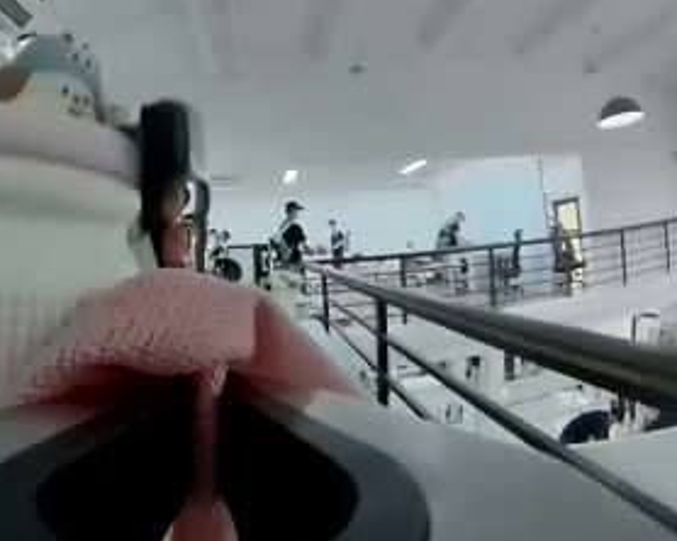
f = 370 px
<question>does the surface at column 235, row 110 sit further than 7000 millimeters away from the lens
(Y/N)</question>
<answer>N</answer>
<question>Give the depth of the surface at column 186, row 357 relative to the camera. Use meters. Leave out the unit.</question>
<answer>0.094</answer>
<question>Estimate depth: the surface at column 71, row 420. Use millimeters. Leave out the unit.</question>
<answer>68</answer>
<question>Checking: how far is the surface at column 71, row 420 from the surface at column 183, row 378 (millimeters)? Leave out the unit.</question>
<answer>33</answer>
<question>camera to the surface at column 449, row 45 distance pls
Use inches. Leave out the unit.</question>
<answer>169.8</answer>
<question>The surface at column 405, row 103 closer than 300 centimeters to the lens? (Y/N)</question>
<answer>N</answer>
